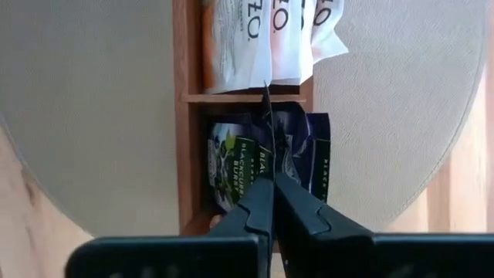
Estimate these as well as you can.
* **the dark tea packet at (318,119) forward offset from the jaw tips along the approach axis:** 1.8 cm.
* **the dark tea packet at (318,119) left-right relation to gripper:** Right.
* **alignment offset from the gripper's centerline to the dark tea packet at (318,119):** 2.1 cm to the right, 2.3 cm up.
